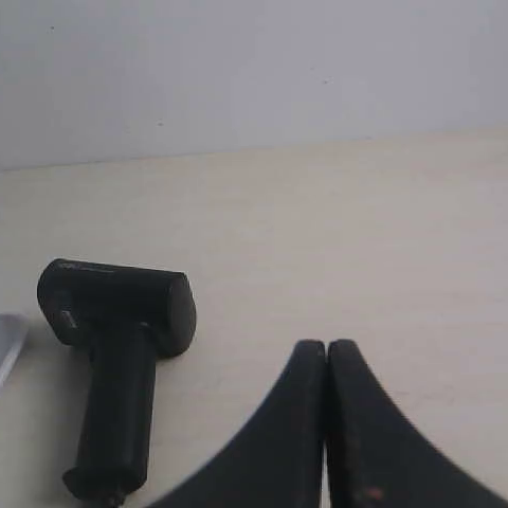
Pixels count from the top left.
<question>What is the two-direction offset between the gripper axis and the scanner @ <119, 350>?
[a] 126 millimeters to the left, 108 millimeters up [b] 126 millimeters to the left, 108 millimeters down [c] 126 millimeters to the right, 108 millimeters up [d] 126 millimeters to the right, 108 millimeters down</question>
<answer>[b] 126 millimeters to the left, 108 millimeters down</answer>
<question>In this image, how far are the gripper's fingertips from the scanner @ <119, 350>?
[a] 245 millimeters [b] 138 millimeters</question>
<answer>[a] 245 millimeters</answer>
